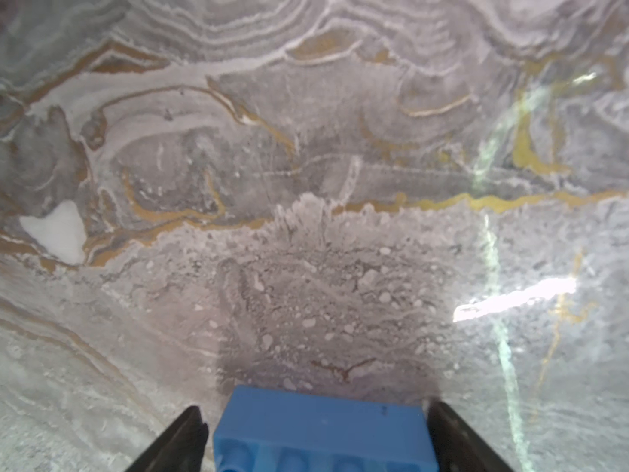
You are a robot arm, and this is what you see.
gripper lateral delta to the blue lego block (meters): left: 0.002
